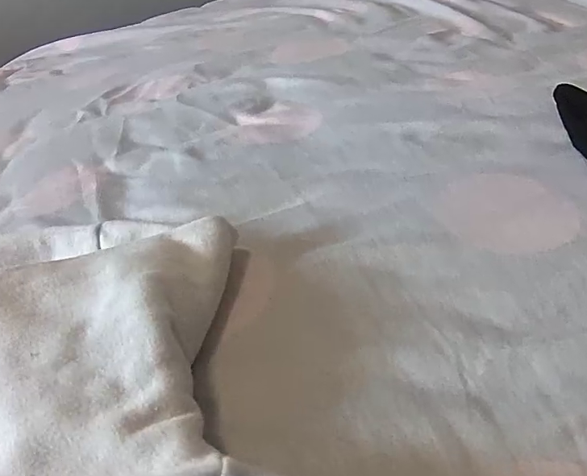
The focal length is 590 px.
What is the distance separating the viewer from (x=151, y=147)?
0.419 meters

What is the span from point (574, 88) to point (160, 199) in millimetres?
271

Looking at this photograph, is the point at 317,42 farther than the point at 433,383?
Yes

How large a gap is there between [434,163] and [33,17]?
162.9 centimetres

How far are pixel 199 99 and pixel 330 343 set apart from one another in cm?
32.4

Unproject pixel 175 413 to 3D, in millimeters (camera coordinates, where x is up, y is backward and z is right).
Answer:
(-54, -183, -38)

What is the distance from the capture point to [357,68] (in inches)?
19.27

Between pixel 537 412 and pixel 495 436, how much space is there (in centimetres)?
1.8

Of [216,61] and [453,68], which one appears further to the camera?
[216,61]

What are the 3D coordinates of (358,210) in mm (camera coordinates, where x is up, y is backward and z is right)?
(14, -299, 32)

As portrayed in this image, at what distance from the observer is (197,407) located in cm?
19.0

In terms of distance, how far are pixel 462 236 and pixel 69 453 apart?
188mm

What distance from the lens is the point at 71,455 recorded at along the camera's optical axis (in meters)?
0.174

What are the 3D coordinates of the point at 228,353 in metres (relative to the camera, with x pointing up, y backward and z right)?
(-0.043, -0.227, -0.025)

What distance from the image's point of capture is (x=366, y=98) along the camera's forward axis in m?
0.424

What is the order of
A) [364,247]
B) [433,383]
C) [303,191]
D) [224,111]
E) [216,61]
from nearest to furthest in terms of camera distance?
[433,383] < [364,247] < [303,191] < [224,111] < [216,61]

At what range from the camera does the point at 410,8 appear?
2.254 ft

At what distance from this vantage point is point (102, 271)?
0.248 m

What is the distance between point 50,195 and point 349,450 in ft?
0.974

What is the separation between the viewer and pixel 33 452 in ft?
0.582

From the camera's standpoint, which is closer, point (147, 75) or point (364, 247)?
point (364, 247)

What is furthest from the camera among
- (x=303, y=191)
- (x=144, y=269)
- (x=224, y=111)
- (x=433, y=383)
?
(x=224, y=111)

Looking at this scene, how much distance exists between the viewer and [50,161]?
1.477 ft
